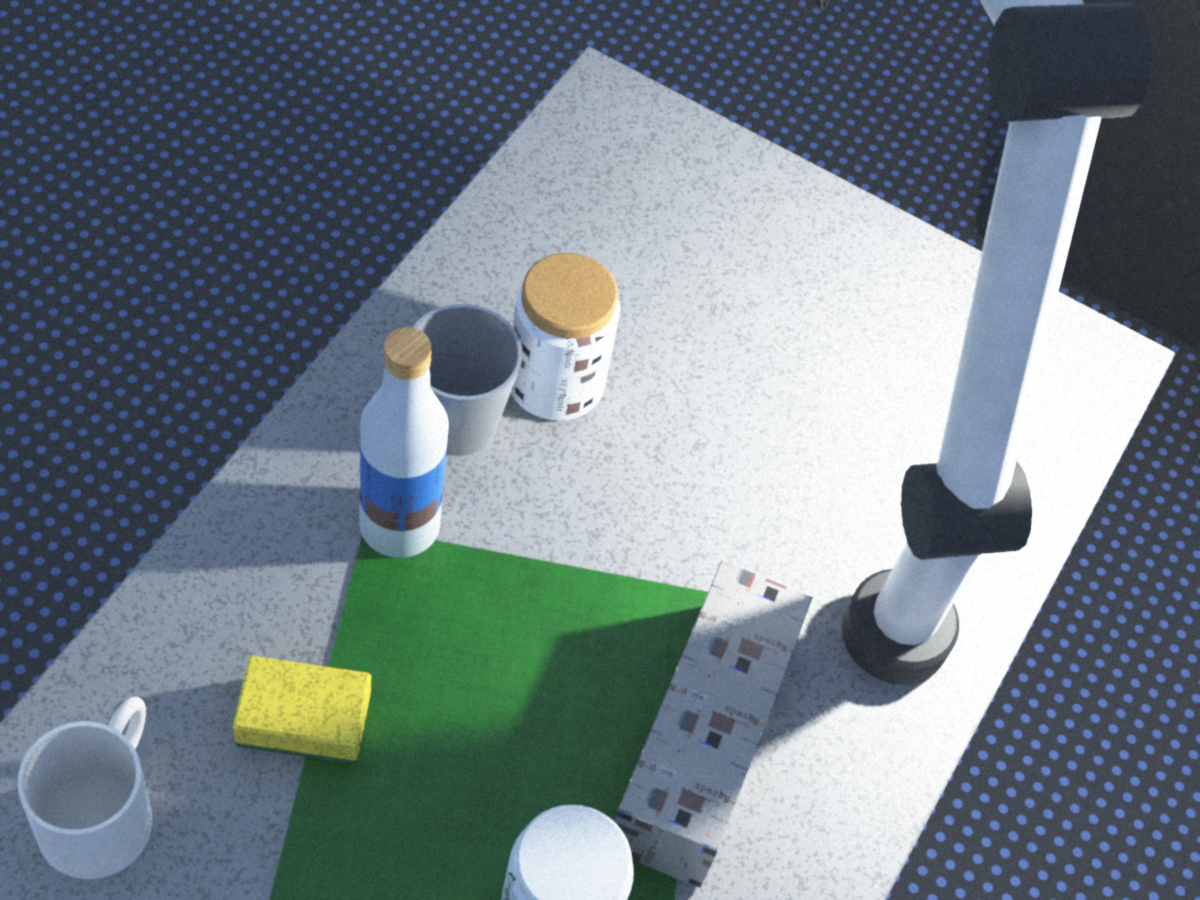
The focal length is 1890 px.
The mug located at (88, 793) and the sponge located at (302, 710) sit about 0.15 meters from each other.
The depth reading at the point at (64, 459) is 2.26 meters.
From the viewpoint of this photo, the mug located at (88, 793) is 1.28 meters away.
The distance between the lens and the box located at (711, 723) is 1.28 meters.
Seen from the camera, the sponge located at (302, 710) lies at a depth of 1.29 meters.
